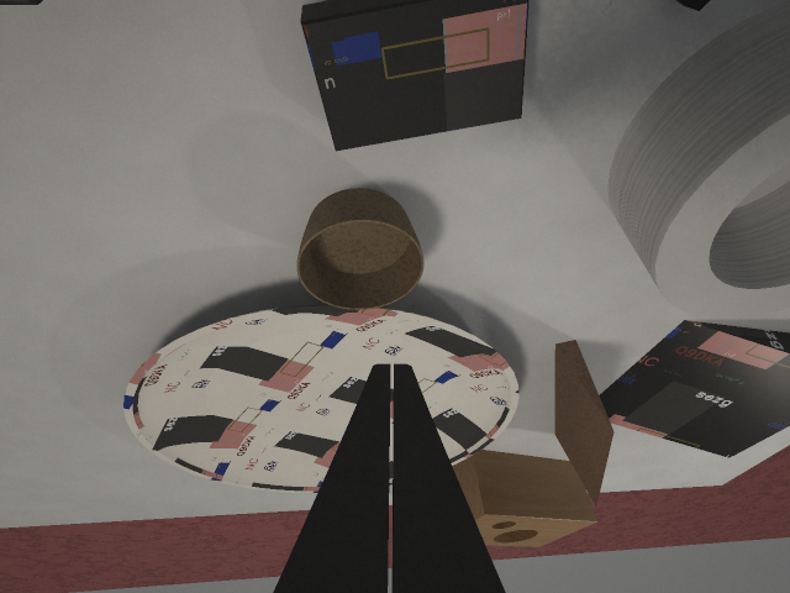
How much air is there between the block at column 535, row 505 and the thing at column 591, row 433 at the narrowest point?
Around 0.044m.
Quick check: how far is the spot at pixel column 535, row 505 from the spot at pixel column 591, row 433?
Around 0.141m.
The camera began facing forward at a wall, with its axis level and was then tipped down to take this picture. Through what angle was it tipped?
Around 41 degrees.
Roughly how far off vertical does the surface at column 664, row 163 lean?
Around 0 degrees.
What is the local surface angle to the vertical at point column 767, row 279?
Around 0 degrees.
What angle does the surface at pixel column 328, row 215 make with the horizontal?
Around 82 degrees.
